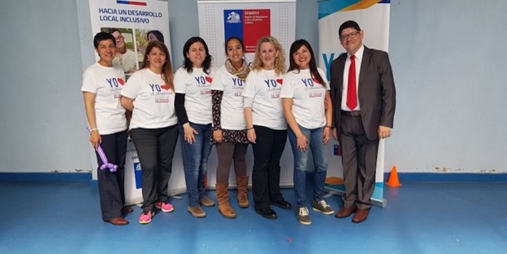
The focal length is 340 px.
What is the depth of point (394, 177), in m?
3.760
